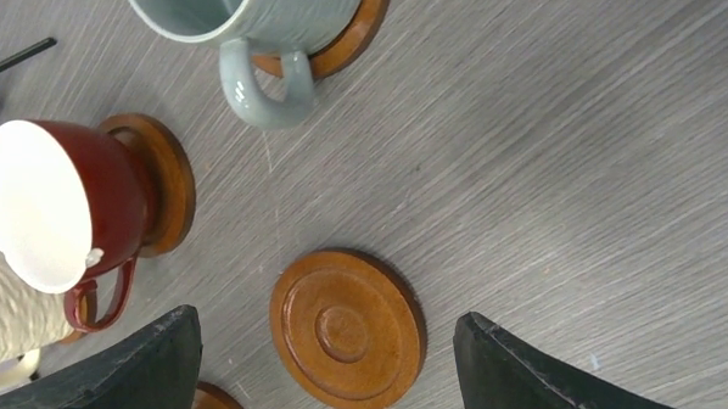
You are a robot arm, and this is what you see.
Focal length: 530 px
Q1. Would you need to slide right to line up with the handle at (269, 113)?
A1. Nope.

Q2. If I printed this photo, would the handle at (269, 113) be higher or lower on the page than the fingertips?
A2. Higher.

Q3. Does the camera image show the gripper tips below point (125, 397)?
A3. Nope.

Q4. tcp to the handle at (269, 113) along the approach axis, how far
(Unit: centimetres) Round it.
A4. 13 centimetres.

